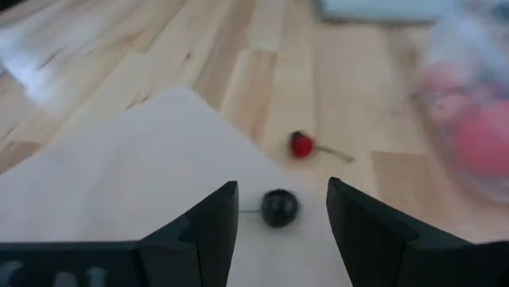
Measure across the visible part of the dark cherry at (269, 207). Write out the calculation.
True size ≈ 2.3 cm
Opposite edges: (262, 196), (282, 226)
Size in the image = √((282 − 262)² + (226 − 196)²) = 36 px
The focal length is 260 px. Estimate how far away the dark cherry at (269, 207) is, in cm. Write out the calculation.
Distance = focal length × true size ÷ size in the image = 260 × 2.3 ÷ 36 = 16.6 cm
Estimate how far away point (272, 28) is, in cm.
37.7
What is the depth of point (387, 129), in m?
0.239
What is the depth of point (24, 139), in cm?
21.8
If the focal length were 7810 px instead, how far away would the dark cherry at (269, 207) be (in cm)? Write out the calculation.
Distance = focal length × true size ÷ size in the image = 7810 × 2.3 ÷ 36 = 499.0 cm
